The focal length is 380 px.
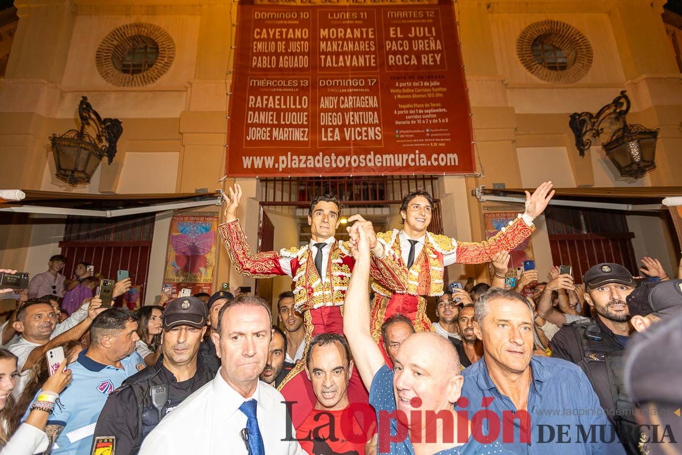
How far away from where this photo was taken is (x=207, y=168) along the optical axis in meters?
6.79

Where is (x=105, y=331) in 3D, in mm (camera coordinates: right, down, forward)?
(-1645, 726, 2684)

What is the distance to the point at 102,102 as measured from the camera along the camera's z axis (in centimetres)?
733

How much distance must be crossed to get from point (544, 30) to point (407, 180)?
461 centimetres

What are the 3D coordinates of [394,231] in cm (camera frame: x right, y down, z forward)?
(44, 3, 320)

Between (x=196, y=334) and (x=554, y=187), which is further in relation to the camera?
(x=554, y=187)

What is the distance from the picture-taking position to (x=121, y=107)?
7.32 metres

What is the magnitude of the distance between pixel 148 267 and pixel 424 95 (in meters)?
5.59

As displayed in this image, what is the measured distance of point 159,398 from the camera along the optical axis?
216 cm

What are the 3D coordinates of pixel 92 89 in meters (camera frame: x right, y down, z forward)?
(-4.78, -2.67, 7.38)

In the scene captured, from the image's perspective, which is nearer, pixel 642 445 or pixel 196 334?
pixel 642 445

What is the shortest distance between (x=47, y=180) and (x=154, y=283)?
9.12ft

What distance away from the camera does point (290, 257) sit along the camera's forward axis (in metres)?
3.14

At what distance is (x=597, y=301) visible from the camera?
2.71 meters

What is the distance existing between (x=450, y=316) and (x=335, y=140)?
332cm

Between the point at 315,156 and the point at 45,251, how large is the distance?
5325mm

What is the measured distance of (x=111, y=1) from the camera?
25.9 ft

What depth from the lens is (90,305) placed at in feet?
10.6

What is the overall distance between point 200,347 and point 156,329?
0.53 metres

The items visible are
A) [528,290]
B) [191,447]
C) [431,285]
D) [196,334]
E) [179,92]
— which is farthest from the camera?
[179,92]

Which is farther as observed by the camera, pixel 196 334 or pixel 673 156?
pixel 673 156

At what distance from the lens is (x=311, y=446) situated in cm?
208

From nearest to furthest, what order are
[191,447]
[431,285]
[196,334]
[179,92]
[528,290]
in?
1. [191,447]
2. [196,334]
3. [431,285]
4. [528,290]
5. [179,92]
